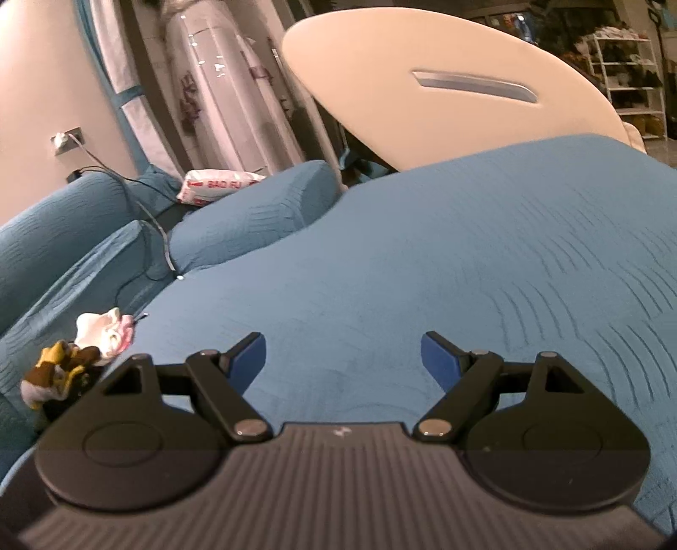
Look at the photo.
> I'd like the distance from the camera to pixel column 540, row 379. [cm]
About 7.1 cm from the camera.
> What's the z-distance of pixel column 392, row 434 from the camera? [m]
Roughly 0.058 m.
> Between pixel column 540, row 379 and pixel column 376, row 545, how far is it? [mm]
approx 63 mm
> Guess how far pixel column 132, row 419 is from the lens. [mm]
Depth: 53 mm.
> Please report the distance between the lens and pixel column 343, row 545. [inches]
I'd say 1.3 in.
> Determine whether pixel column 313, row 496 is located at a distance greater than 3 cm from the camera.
yes
